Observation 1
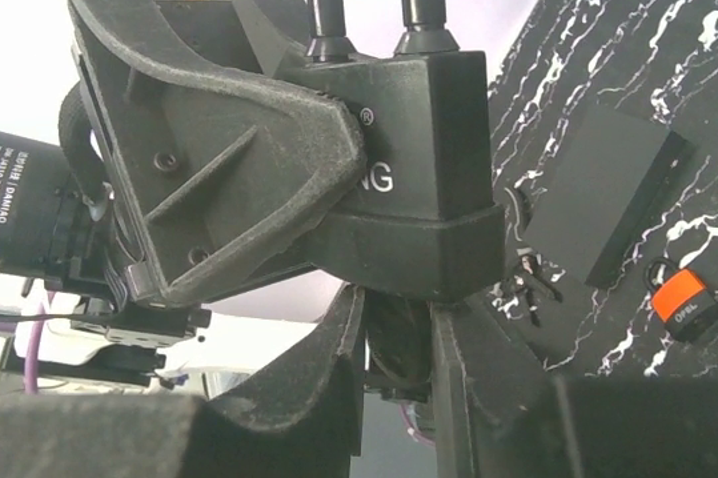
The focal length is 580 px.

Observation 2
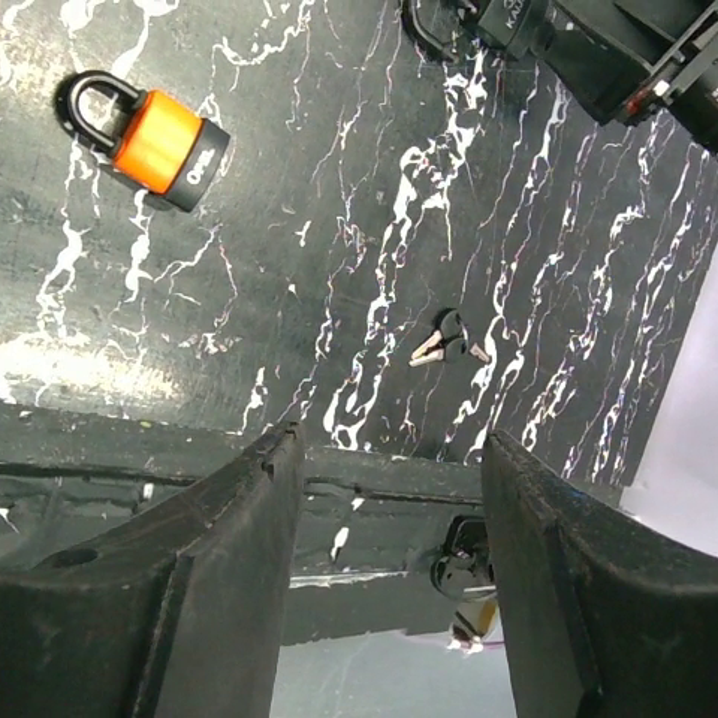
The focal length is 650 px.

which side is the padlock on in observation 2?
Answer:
left
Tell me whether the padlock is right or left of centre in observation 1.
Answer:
right
